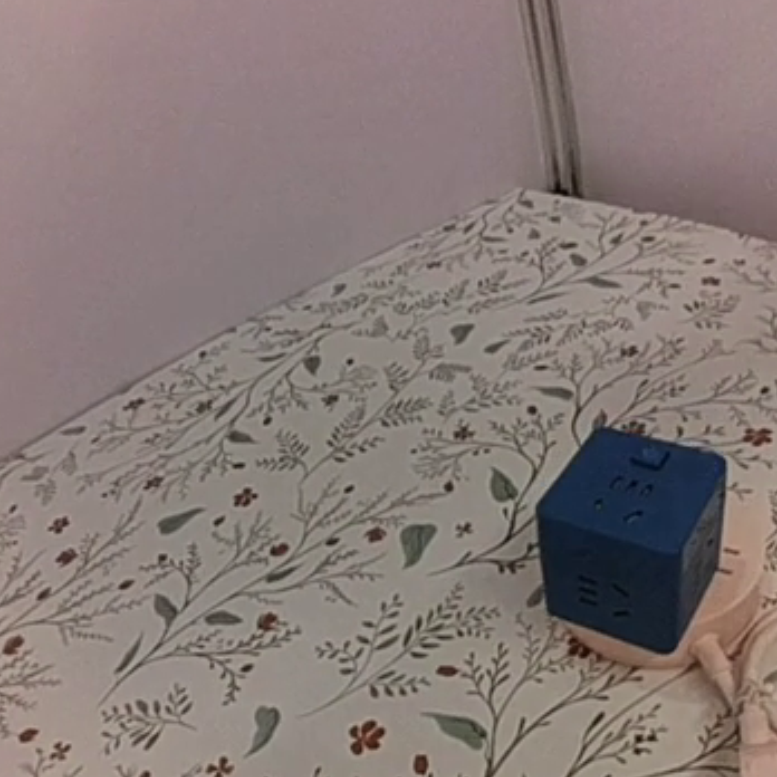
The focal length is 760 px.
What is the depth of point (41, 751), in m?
0.334
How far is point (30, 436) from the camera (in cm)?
58.9
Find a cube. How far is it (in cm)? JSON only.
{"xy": [630, 519], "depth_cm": 26.9}
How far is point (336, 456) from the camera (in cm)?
48.7
